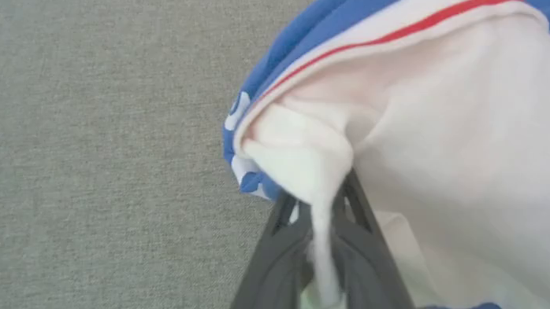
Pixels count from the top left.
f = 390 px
[request] How far away from the viewer does the spot at pixel x=280, y=128 sit?
A. 3 cm
B. 5 cm
C. 10 cm
D. 1 cm
[reply] C. 10 cm
[request] How far away from the viewer does the spot at pixel x=137, y=225 sit?
A. 9 cm
B. 19 cm
[reply] B. 19 cm
[request] How far away from the viewer does the spot at pixel x=218, y=65 sit?
A. 11 cm
B. 5 cm
C. 2 cm
D. 22 cm
[reply] D. 22 cm
[request] How far away from the viewer does the spot at pixel x=280, y=156 sit?
A. 9 cm
B. 3 cm
C. 5 cm
D. 2 cm
[reply] A. 9 cm
[request] How far away from the viewer does the spot at pixel x=238, y=200 sit?
A. 9 cm
B. 19 cm
[reply] B. 19 cm
[request] How far away from the viewer does the spot at pixel x=299, y=156 sit?
A. 9 cm
B. 5 cm
[reply] A. 9 cm
